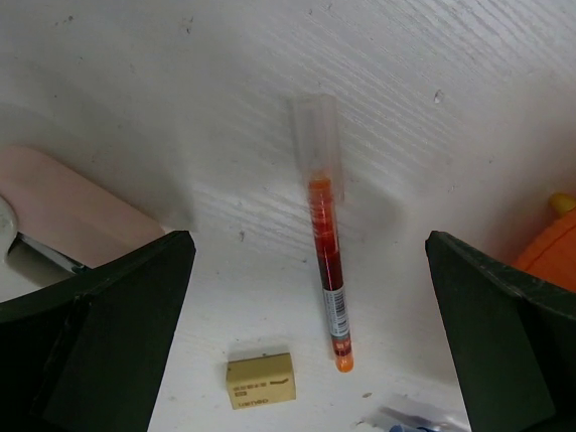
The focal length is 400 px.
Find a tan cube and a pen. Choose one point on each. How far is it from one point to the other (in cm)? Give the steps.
Tan cube: at (263, 381), depth ≈ 18.9 cm
Pen: at (314, 112), depth ≈ 13.9 cm
Difference in the image plane ≈ 12.1 cm
Depth difference = 18.9 − 13.9 = 5.0 cm
Total distance = √(difference in the image plane² + depth difference²) = √(12.1² + 5.0²) = 13.1 cm
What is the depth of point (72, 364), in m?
0.08
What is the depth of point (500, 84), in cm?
14.3
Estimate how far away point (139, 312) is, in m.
0.11
